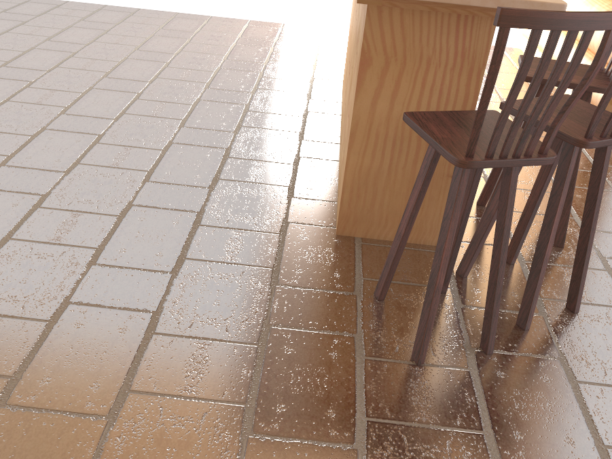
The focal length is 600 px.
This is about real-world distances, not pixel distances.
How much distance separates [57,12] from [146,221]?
4.44 meters

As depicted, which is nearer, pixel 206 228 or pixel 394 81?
pixel 394 81

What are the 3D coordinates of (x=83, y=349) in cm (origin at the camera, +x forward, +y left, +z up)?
(222, 82, -44)

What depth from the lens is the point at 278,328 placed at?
2416 millimetres

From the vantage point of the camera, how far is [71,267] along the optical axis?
264 centimetres

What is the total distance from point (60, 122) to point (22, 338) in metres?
2.11

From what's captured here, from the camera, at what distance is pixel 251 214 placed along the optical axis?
3.16m

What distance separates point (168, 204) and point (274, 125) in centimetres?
132

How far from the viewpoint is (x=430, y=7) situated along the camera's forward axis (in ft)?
7.67

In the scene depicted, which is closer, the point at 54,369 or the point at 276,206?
the point at 54,369

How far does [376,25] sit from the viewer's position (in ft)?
8.27

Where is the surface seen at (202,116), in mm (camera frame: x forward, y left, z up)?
(4255, 730, 799)

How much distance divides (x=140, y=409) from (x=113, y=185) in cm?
161

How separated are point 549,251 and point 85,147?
2.70 m

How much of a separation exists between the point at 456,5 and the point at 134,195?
73.7 inches

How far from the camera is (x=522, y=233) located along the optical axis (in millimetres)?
2845

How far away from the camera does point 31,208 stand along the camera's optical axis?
9.91ft

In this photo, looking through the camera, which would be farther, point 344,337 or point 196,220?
point 196,220

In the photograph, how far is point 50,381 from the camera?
2075 millimetres

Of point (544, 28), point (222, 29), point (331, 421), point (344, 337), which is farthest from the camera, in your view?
point (222, 29)

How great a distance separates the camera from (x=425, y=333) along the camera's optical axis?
225 cm

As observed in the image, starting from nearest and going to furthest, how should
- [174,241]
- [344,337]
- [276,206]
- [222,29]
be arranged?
[344,337], [174,241], [276,206], [222,29]

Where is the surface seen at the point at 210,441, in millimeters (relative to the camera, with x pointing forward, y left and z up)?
(1927, 307, -679)
